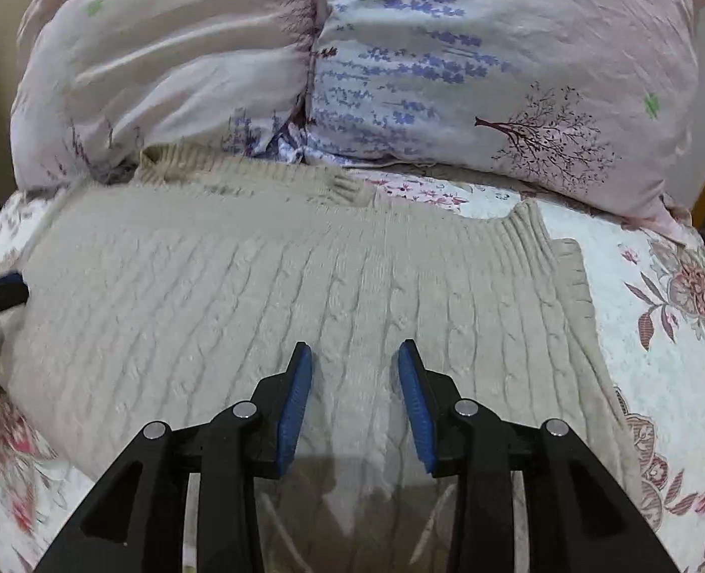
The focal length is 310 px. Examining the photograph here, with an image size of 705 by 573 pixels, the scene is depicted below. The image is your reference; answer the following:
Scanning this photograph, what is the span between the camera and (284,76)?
0.211 metres

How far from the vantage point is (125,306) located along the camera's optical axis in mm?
128

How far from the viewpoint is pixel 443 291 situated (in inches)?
5.59

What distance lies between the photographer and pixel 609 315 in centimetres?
15.4

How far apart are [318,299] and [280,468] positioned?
83mm

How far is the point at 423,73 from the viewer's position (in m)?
0.185

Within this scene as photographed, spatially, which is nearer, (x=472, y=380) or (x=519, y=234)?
(x=472, y=380)

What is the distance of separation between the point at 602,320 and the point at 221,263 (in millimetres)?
234

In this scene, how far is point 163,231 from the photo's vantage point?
168 mm

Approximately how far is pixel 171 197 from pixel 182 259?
8.4 cm

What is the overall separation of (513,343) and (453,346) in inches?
1.14

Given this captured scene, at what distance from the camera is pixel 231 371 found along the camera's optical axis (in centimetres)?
11.3

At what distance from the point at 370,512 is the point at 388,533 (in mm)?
10

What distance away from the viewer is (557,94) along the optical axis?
162 mm

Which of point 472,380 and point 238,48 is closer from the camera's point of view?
point 472,380

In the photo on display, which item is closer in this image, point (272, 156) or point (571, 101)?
point (571, 101)

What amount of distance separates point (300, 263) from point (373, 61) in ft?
0.555

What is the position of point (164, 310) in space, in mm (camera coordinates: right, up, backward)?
(-90, -12, -129)

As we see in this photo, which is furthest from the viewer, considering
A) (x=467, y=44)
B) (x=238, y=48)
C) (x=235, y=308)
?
(x=238, y=48)

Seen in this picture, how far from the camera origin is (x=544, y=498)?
48 millimetres

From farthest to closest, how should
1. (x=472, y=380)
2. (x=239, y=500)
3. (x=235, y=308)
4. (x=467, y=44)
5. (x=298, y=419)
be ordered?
(x=467, y=44) > (x=235, y=308) > (x=472, y=380) > (x=298, y=419) > (x=239, y=500)

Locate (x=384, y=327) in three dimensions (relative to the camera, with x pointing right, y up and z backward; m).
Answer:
(0.013, -0.017, -0.129)

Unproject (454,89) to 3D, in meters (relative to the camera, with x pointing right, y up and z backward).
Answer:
(0.076, 0.146, -0.187)
